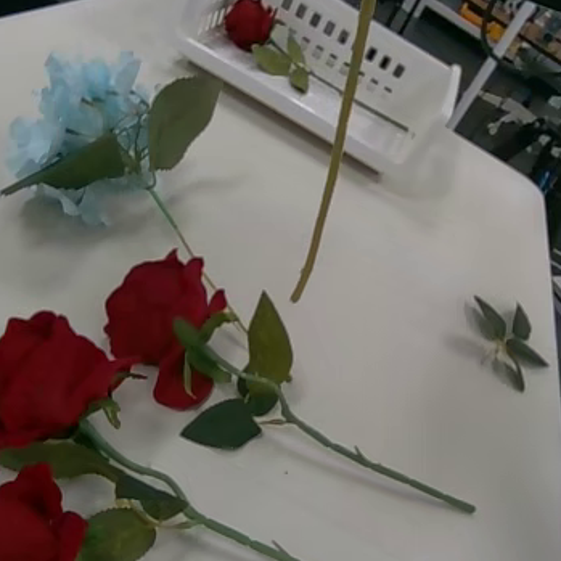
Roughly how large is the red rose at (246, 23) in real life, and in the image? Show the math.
Physical size ≈ 7.0 cm
Edges: (230, 40), (265, 5)
Size in the image = √((265 − 230)² + (40 − 5)²) = 49 px
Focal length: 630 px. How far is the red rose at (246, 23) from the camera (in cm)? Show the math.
Depth = focal length × physical size ÷ size in the image = 630 × 7.0 ÷ 49 = 90.0 cm
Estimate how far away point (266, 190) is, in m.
0.679
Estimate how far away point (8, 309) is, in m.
0.420
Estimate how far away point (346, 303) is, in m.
0.602
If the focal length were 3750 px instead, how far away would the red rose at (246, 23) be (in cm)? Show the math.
Depth = focal length × physical size ÷ size in the image = 3750 × 7.0 ÷ 49 = 535.7 cm
